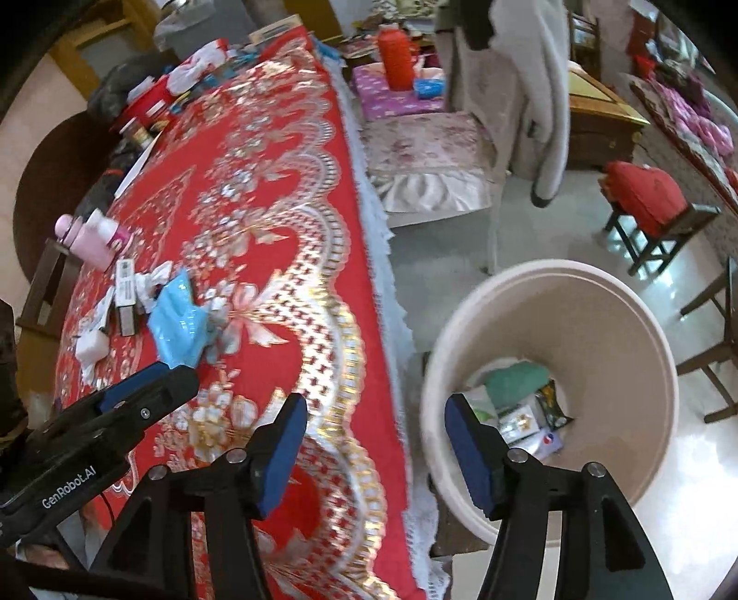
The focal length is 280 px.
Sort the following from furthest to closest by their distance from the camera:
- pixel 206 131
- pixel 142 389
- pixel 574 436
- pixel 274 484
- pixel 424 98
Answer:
pixel 424 98
pixel 206 131
pixel 574 436
pixel 142 389
pixel 274 484

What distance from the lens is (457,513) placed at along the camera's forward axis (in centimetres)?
17.3

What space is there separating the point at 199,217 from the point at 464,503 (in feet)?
1.426

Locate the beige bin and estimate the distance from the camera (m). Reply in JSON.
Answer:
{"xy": [599, 300], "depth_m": 0.220}

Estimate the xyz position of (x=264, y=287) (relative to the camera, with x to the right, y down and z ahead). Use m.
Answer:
(-0.091, -0.035, 0.230)

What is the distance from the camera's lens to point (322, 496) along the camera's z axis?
158mm

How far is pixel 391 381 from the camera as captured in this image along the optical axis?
21.3 cm

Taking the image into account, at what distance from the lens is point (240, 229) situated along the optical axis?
0.270 meters

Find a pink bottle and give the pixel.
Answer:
(87, 240)

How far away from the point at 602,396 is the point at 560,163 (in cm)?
48.3

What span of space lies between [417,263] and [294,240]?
0.871 metres

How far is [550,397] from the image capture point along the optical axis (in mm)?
383

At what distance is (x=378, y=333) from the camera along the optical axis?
21.9 centimetres

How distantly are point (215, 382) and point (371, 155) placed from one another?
0.706 metres

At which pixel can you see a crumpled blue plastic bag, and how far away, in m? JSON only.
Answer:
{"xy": [180, 318], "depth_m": 0.209}

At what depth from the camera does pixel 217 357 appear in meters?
0.218

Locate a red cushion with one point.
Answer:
(646,198)

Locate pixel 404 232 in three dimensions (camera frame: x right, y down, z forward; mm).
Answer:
(138, -396, 1127)

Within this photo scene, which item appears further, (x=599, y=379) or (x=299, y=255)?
(x=599, y=379)

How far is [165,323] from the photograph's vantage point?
0.217 metres

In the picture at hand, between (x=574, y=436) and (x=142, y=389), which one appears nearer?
(x=142, y=389)
